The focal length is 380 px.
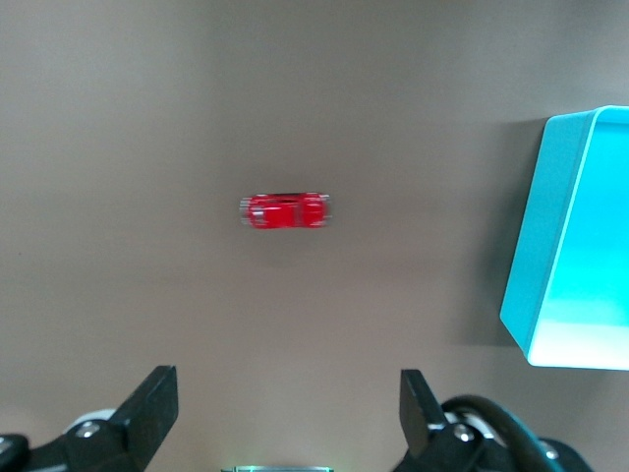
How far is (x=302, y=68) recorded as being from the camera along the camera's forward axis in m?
0.468

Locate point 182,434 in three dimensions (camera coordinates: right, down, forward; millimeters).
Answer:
(-226, 330, 633)

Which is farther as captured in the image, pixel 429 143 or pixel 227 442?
pixel 227 442

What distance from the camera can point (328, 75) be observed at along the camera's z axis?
0.471 m

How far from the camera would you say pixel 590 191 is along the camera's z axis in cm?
52.4

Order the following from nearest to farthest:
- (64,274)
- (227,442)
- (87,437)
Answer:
1. (87,437)
2. (64,274)
3. (227,442)

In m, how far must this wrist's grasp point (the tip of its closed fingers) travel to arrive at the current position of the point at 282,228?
0.374

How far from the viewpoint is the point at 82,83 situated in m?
0.468

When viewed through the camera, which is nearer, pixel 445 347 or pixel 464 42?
pixel 464 42

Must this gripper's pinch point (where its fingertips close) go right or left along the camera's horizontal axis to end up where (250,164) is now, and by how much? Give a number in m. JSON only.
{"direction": "left", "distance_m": 0.077}

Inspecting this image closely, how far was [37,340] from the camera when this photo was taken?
57.6 centimetres

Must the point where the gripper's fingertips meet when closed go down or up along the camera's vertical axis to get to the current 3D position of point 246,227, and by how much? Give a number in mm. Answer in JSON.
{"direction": "up", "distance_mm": 73}

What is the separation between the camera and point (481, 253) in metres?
0.546

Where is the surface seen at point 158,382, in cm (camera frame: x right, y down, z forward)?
(-5.6, 5.1, 13.4)

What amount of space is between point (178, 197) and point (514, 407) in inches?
24.73

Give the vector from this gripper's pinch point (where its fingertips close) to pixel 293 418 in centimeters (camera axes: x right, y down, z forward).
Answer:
(-2.8, 24.0, 46.3)

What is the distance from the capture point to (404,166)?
1.662 ft

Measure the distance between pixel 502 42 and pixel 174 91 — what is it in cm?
41.1

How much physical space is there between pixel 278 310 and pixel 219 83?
0.321 m

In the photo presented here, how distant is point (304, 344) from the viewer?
585 millimetres

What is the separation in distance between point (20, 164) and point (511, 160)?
0.653 meters

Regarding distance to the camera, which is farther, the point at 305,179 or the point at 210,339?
the point at 210,339

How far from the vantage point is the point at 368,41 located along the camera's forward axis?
1.511 ft

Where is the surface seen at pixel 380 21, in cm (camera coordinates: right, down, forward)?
(7.7, -26.0, 45.4)

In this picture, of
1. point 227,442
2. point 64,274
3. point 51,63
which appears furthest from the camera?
point 227,442

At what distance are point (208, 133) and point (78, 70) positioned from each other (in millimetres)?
172

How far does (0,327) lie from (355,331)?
535 millimetres
